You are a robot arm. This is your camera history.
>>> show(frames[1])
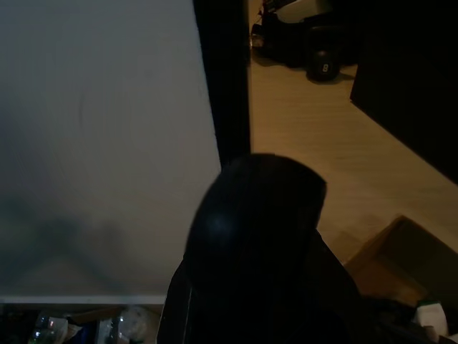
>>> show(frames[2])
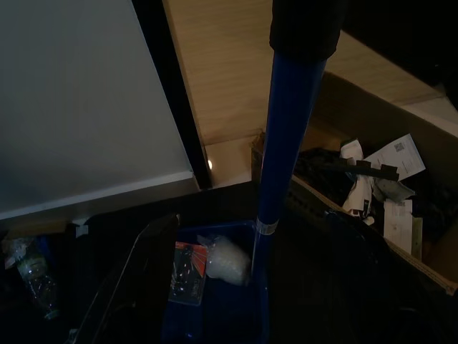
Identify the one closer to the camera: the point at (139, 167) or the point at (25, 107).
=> The point at (25, 107)
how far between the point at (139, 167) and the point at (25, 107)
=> 23.7 centimeters
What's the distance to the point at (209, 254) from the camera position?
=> 61.0 centimeters
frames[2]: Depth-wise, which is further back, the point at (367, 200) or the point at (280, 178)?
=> The point at (367, 200)
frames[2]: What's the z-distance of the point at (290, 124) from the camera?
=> 12.6 centimeters
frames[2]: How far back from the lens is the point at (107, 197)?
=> 66.8 centimeters
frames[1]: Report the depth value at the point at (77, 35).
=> 19.8 centimeters
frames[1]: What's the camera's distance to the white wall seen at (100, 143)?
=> 27.3 centimeters
